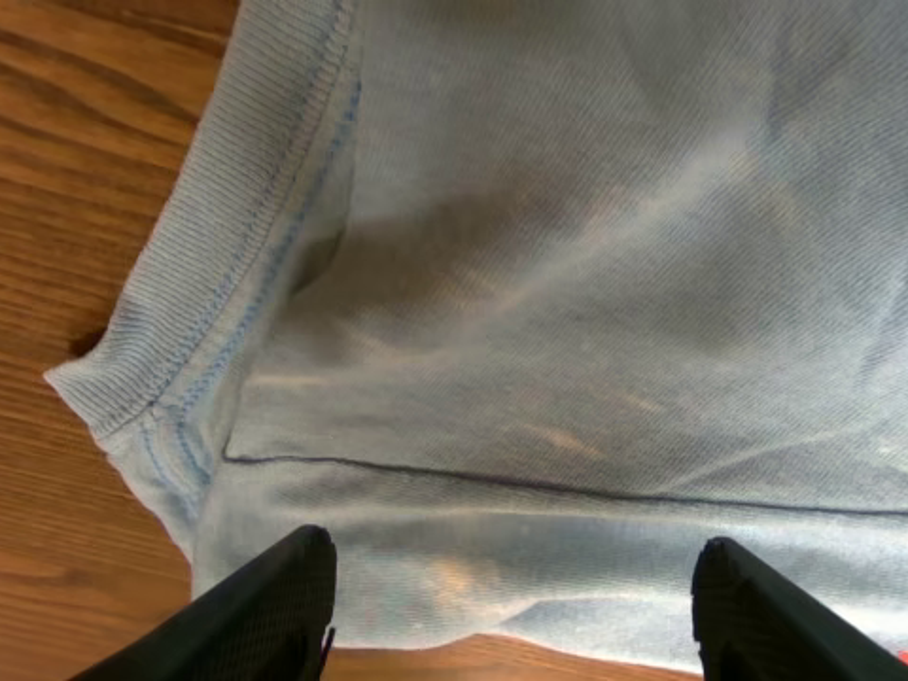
Left of the end effector or right of it, where's the cloth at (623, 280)?
A) left
B) right
B) right
To point my fingers straight at the cloth, up or down in my image?
A) up
B) down
A) up
What's the range from the camera to the cloth?
A) 0.114 m
B) 0.066 m
A) 0.114 m
